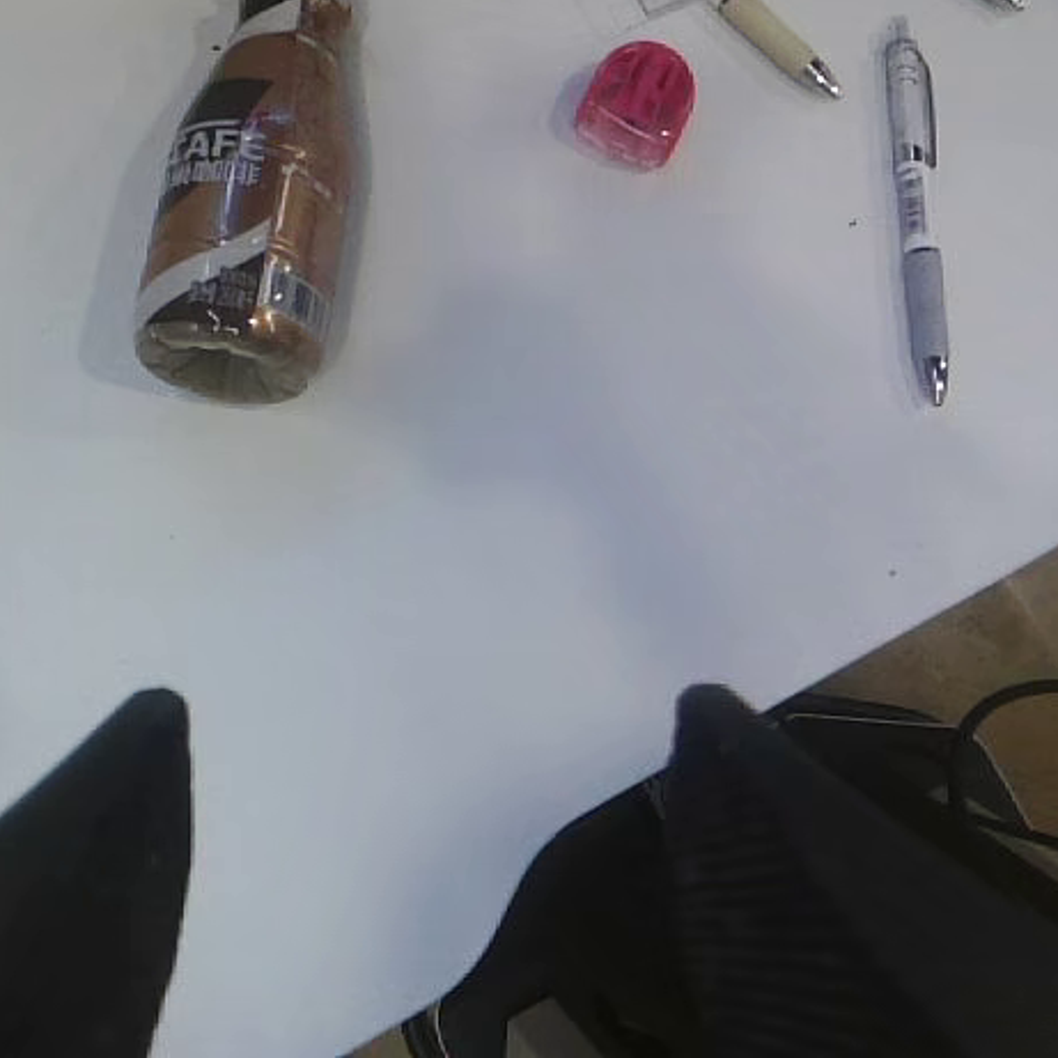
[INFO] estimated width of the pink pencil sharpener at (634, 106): 36 mm
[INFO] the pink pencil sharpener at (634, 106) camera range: 393 mm
